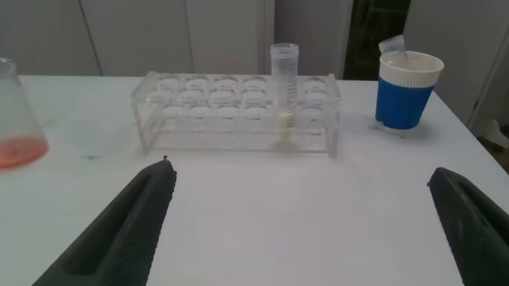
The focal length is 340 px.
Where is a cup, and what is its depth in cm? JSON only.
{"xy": [408, 74], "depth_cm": 40.0}
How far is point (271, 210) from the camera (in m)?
0.340
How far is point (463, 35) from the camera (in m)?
1.382
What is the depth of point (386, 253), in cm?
29.9
